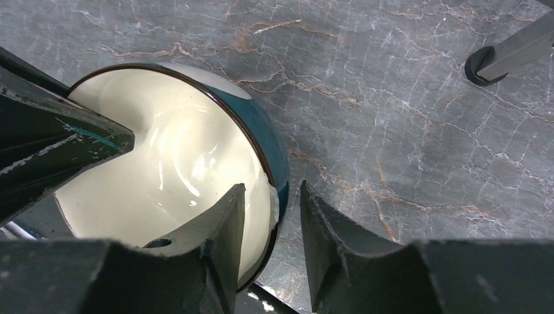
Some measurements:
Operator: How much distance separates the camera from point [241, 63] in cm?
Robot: about 19.7 cm
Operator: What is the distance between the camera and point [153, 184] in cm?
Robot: about 17.6 cm
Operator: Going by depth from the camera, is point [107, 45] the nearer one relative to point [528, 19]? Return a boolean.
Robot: false
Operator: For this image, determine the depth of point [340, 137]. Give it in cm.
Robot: about 19.0 cm
